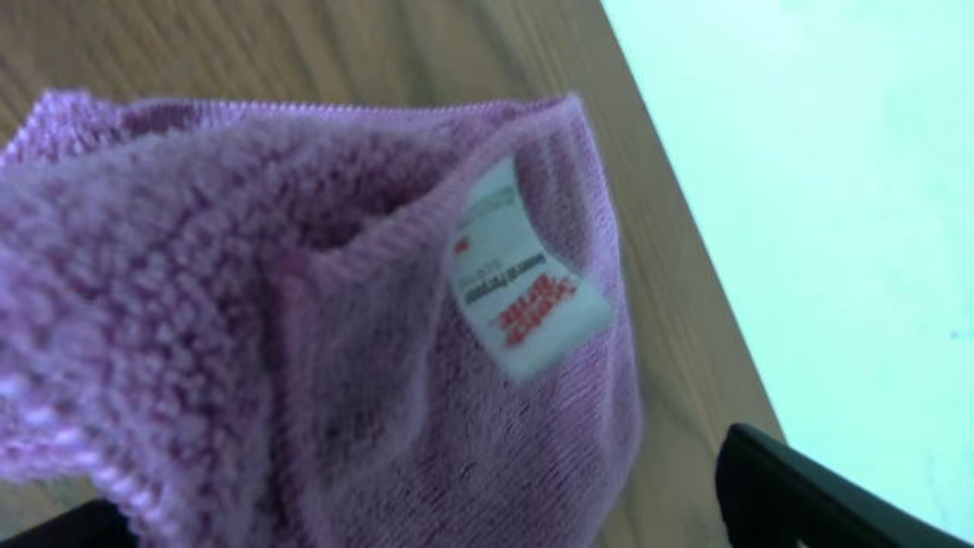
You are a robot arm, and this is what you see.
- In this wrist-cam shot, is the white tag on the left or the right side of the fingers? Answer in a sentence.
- I'm going with right.
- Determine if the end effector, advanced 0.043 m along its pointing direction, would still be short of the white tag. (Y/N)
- Y
